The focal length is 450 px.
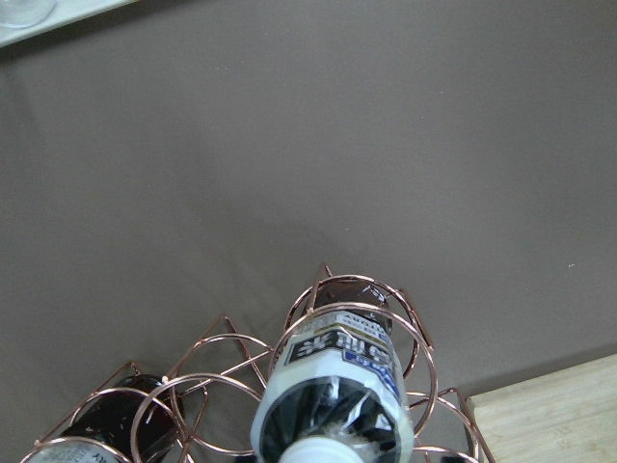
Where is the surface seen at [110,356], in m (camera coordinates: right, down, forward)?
(-0.159, 0.101, 0.356)

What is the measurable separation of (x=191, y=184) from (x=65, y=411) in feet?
0.696

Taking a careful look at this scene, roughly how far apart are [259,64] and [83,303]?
0.229 metres

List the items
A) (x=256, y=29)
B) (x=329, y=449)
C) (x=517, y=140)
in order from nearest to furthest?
(x=329, y=449)
(x=256, y=29)
(x=517, y=140)

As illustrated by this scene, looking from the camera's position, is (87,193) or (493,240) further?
(493,240)

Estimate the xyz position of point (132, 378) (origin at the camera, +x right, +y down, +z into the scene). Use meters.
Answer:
(-0.137, 0.115, 0.344)

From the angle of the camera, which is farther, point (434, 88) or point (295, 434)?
point (434, 88)

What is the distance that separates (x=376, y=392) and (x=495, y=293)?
9.64 inches

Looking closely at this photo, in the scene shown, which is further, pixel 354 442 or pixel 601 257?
pixel 601 257

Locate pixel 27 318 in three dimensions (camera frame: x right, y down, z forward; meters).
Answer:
(-0.221, 0.069, 0.347)

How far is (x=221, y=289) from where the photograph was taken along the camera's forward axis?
0.355 metres

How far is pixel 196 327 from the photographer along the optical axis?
1.174 feet

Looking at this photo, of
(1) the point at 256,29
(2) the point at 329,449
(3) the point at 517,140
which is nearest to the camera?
(2) the point at 329,449

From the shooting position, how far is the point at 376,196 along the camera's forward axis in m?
0.352

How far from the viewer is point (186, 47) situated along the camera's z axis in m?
0.326

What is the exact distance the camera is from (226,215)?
346 millimetres

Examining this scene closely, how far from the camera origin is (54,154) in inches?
13.02

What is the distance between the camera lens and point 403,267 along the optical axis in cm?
36.2

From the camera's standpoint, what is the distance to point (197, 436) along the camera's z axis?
36.8 centimetres

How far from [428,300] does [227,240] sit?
0.171m

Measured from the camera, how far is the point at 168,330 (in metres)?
0.357

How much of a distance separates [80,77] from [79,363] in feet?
0.723

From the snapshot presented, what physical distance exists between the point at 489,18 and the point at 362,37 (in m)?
0.098
